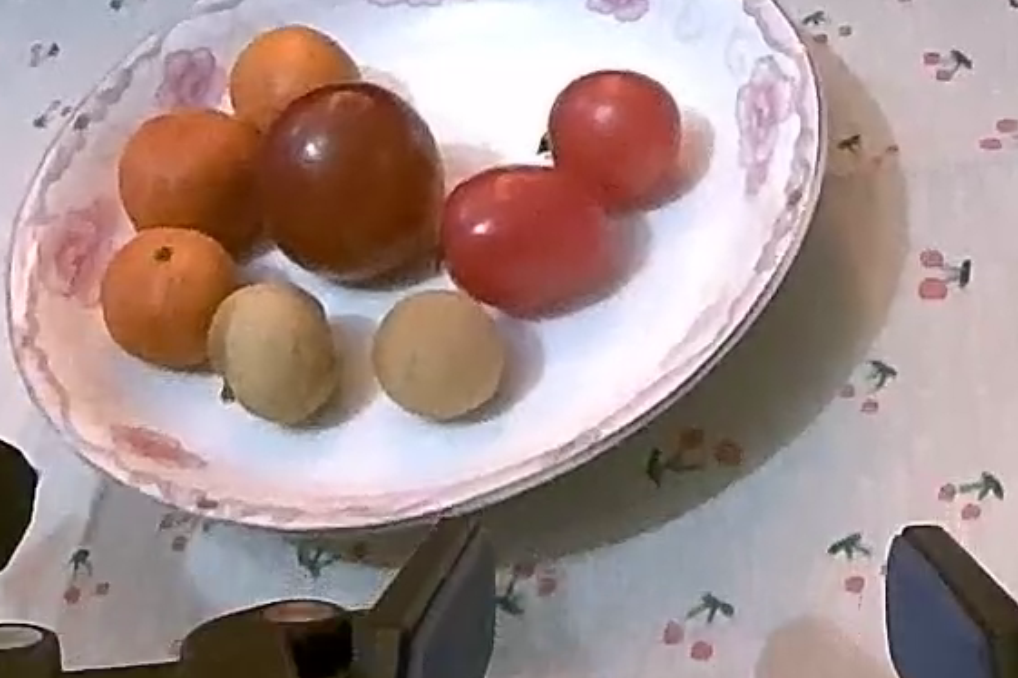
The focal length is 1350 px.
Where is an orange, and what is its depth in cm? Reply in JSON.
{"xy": [164, 289], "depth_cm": 26.3}
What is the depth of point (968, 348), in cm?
27.0
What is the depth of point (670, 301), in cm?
27.2
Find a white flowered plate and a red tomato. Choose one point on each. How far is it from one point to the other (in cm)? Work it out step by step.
White flowered plate: pixel (467, 9), depth ~ 33.9 cm
Red tomato: pixel (527, 238), depth ~ 26.3 cm
Difference in the image plane ~ 6.3 cm
Depth difference = 33.9 - 26.3 = 7.6 cm
Straight-line distance = sqrt(difference in the image plane**2 + depth difference**2) = sqrt(6.3**2 + 7.6**2) = 9.9 cm
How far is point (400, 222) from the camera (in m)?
0.278
